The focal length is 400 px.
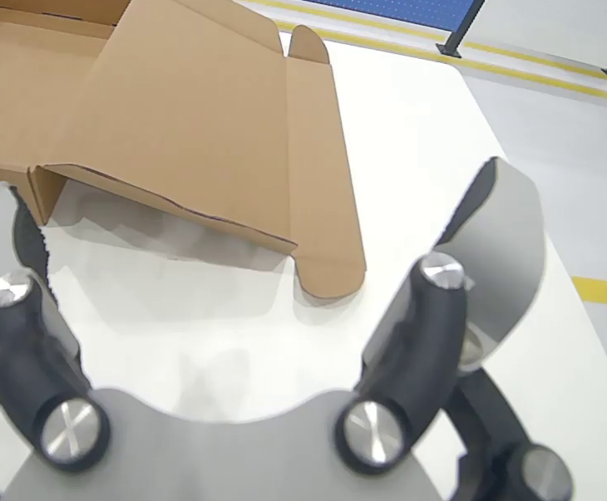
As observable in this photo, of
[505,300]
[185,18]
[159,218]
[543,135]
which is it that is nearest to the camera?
[505,300]

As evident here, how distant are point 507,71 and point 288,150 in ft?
8.49

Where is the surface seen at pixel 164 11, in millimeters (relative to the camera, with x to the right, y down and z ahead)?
(-154, -270, 394)

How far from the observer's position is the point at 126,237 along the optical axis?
304mm

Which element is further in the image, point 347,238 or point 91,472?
point 347,238

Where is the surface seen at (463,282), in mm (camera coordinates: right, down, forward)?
(28, 5, 79)

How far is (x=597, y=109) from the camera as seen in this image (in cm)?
247.1

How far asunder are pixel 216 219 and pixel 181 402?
117mm

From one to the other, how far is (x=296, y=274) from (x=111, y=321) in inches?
5.71

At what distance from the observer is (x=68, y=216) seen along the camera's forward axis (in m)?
0.30

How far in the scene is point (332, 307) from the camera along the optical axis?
0.33 meters

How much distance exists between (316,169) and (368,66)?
23.8cm

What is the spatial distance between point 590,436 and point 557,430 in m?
0.03

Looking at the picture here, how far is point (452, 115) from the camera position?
0.53 m

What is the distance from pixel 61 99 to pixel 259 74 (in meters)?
0.22

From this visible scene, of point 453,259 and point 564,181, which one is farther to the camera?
point 564,181

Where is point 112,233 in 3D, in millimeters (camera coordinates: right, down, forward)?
(-150, -10, 301)

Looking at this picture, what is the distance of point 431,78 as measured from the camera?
0.57 metres

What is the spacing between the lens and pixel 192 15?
16.65 inches

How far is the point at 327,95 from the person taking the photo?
47.3cm

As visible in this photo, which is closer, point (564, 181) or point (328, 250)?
point (328, 250)

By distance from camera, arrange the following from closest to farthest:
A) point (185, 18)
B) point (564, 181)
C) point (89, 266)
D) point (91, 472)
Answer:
point (91, 472)
point (89, 266)
point (185, 18)
point (564, 181)

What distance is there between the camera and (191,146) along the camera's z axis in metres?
0.32
